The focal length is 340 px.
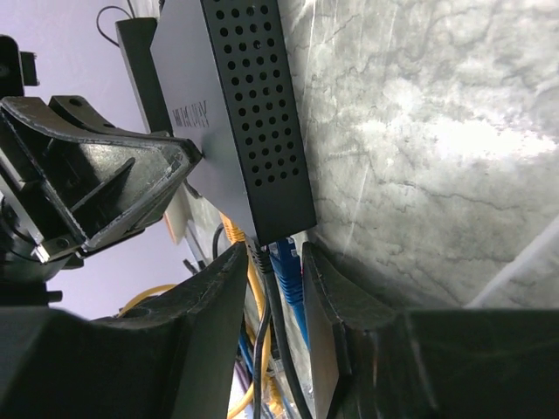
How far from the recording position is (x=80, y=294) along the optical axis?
736 millimetres

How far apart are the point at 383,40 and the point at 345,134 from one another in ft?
0.097

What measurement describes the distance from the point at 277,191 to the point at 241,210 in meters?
0.019

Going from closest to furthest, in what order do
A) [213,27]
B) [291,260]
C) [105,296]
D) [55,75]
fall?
1. [213,27]
2. [291,260]
3. [55,75]
4. [105,296]

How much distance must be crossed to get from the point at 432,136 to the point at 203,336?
6.7 centimetres

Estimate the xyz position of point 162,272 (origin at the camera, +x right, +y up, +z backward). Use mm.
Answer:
(-293, -154, -810)

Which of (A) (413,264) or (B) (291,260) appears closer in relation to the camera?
(A) (413,264)

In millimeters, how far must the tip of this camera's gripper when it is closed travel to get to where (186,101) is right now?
86

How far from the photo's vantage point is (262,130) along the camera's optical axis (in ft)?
0.388

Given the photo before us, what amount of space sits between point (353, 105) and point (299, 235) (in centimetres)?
7.6

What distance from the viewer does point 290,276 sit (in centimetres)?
14.1

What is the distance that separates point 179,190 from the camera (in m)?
0.593

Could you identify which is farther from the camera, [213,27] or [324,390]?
[213,27]

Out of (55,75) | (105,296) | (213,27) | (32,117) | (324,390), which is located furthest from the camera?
(105,296)

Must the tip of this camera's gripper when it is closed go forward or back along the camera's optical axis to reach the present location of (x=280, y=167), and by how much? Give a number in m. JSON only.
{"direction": "back", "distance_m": 0.026}

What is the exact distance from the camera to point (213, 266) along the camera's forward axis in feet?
0.364

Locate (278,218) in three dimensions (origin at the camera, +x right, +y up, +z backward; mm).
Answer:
(-3, -4, -128)

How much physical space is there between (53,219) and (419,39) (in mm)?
219

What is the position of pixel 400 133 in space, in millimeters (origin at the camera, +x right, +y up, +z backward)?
(27, 17, -81)

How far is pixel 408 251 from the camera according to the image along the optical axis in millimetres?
91

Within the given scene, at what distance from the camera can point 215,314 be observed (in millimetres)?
89

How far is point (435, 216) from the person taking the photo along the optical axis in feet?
0.258

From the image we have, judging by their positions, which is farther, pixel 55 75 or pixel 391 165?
pixel 55 75

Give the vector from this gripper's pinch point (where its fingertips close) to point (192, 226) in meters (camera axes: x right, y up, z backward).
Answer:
(-0.166, -0.016, -0.481)

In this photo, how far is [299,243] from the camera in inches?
6.23

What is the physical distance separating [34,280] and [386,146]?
294 mm

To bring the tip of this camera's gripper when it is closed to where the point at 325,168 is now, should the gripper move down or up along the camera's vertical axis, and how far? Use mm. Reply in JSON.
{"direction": "up", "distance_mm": 32}
